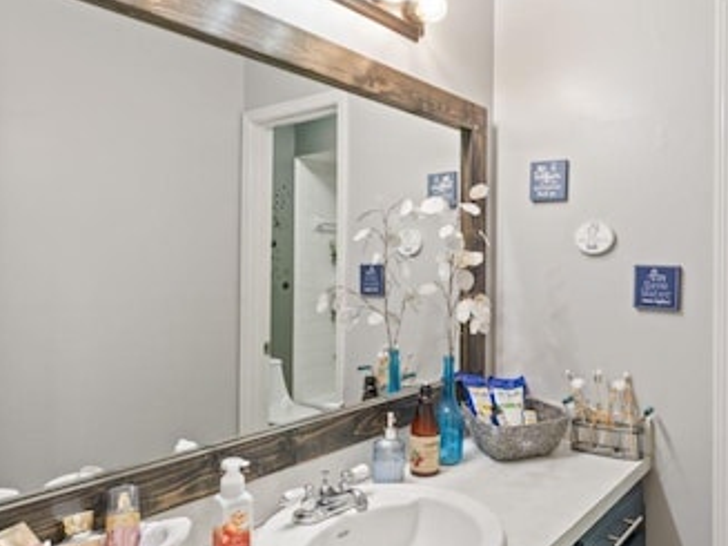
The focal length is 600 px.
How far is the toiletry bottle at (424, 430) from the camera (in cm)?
152.6
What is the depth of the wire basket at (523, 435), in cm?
160.8
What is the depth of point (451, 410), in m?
1.613
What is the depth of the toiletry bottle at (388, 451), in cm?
144.5
